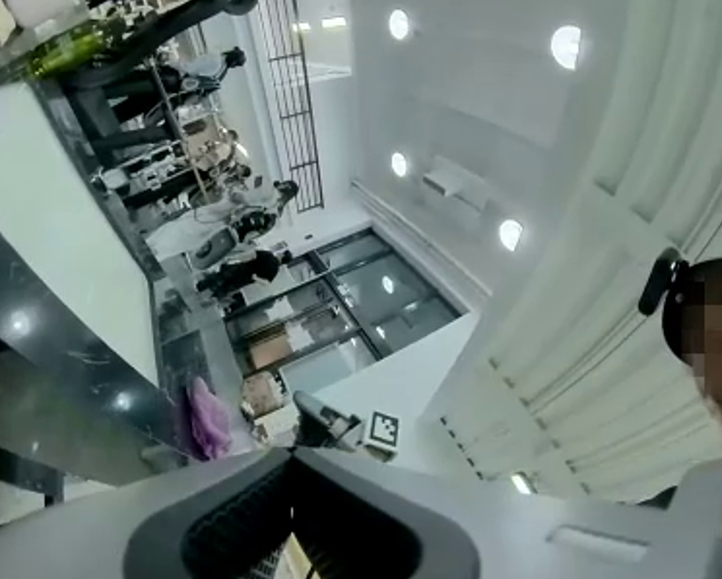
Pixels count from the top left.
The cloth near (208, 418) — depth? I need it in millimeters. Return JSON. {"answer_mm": 422}
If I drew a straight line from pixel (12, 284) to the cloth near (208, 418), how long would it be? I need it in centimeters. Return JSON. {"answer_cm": 37.6}
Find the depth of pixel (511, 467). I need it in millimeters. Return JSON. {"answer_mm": 3020}
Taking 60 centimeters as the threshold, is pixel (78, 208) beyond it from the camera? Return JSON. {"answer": false}
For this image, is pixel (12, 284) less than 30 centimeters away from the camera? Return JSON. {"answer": true}
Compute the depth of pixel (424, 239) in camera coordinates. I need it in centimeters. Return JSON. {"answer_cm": 626.6}
